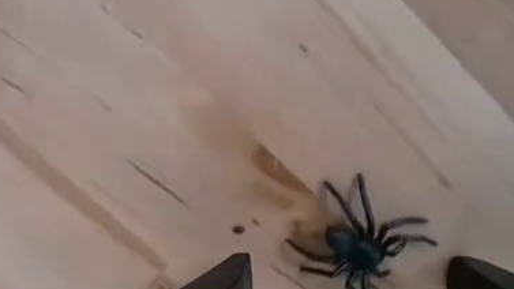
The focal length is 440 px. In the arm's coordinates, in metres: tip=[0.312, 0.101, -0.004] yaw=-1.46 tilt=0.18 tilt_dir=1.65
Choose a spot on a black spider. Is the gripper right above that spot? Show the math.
Black spider: at (357, 246)
Where the gripper would land: (361, 262)
Error right in the image: about -0.001 m
Error up in the image: about 0.004 m
Image right, in the arm's axes = (cos(yaw), sin(yaw)) = (cos(-1.46), sin(-1.46)) = (0.111, -0.994)
Image up, in the arm's axes = (-sin(yaw), cos(yaw)) = (0.994, 0.111)
Move = error right * image right + error up * image up = -0.001 * (0.111, -0.994) + 0.004 * (0.994, 0.111) = (0.004, 0.001) m
Target = tip + move = (0.312, 0.101) + (0.004, 0.001) = (0.316, 0.102) m
Length of the move = sqrt(0.004^2 + 0.001^2) = 0.004 m
Lined up (within 0.02 m)? 0.004 < 0.02, so yes
